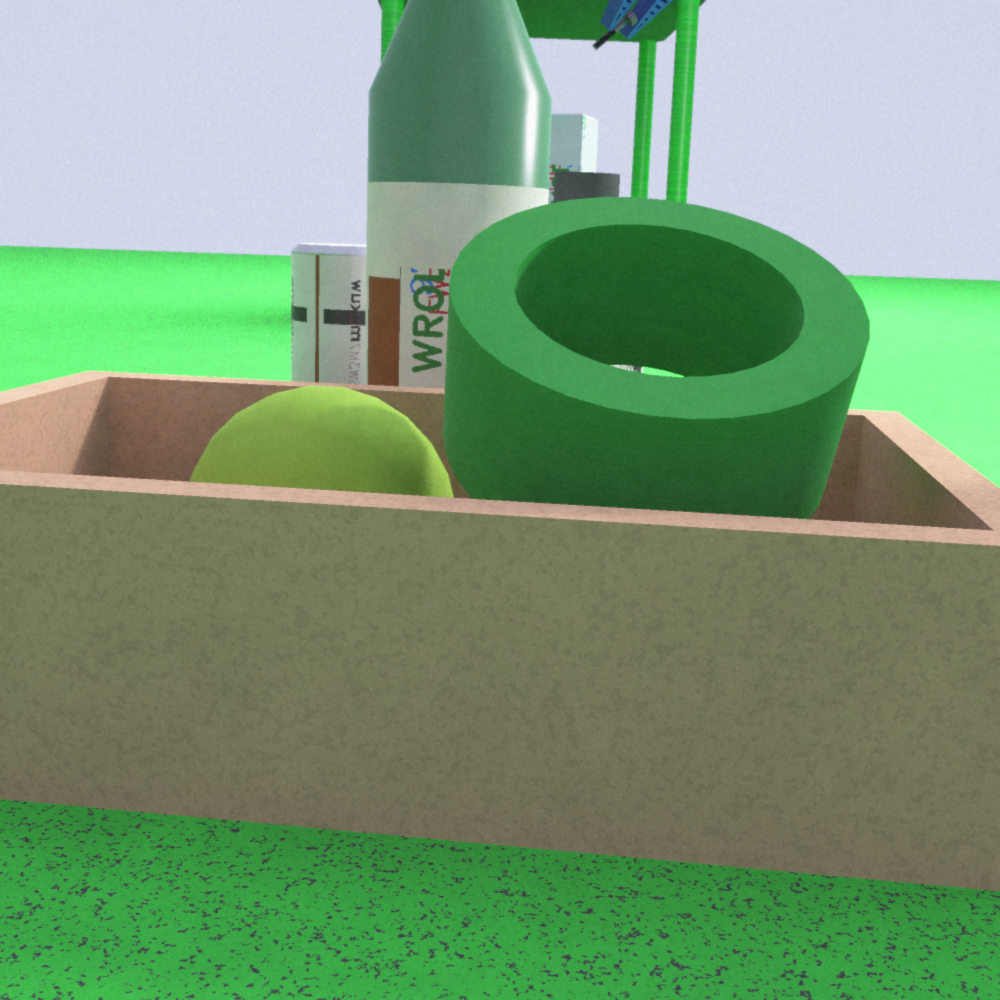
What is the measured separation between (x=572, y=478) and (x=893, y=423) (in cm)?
15.9

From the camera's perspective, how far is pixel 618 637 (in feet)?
0.865

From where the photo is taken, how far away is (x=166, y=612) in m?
0.275

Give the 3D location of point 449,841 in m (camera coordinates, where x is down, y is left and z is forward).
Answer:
(0.076, 0.011, 0.278)

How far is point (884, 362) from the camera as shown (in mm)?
1416

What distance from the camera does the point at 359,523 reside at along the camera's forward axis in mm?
265

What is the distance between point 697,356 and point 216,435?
0.146 m

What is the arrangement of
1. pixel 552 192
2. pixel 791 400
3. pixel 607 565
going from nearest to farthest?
pixel 607 565, pixel 791 400, pixel 552 192

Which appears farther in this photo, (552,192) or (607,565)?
(552,192)

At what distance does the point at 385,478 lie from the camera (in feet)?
1.155

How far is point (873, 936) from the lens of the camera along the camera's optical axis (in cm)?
24.6

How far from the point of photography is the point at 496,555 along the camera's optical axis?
0.263 meters

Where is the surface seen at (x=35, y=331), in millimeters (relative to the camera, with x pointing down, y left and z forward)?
(-192, 530, 1423)

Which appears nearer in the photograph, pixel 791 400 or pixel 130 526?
pixel 130 526

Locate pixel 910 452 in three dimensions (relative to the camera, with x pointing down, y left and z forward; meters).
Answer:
(-0.014, -0.117, 0.357)

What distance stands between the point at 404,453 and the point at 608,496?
3.16 inches

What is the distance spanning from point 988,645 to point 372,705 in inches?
5.11

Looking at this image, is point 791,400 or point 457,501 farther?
point 791,400

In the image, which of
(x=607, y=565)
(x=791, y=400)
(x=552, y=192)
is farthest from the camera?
(x=552, y=192)

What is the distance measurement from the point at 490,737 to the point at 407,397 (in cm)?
20.0

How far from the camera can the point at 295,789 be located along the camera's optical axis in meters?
0.280

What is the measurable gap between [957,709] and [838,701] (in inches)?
0.94

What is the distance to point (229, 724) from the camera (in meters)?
0.279
